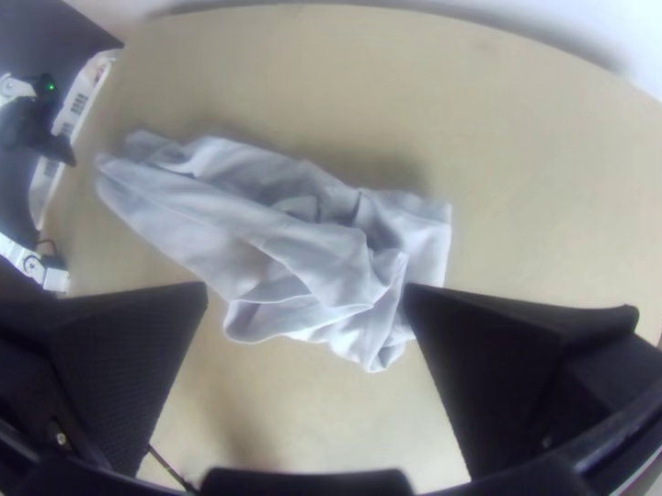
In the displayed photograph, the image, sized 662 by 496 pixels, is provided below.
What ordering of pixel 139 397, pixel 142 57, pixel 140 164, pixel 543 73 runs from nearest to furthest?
pixel 139 397 → pixel 543 73 → pixel 140 164 → pixel 142 57

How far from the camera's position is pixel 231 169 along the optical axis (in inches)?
14.25

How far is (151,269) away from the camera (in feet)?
1.37

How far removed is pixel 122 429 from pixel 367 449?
29.6cm

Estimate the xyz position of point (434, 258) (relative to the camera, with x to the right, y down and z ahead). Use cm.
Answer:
(9.3, 1.1, 27.3)

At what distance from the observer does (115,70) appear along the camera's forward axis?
59.9cm

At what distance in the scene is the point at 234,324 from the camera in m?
0.26

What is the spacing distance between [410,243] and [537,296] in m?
0.14

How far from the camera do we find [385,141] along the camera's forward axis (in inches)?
12.63

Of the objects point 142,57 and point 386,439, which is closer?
point 386,439

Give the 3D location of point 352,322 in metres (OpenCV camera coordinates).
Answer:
(0.020, 0.067, 0.276)

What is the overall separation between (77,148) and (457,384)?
919 mm

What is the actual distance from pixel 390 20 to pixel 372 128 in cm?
17.2

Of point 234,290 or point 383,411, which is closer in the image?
point 383,411

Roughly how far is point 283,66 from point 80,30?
63.80 inches

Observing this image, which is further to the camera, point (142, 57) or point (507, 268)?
point (142, 57)

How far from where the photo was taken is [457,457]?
25.1 centimetres

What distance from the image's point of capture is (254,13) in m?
0.43

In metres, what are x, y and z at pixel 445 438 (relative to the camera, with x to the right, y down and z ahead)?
(0.116, 0.193, 0.259)

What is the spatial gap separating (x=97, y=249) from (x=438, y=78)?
24.85 inches

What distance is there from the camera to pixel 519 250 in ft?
0.85

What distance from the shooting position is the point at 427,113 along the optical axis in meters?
0.31

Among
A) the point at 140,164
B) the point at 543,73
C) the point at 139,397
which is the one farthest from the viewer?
the point at 140,164
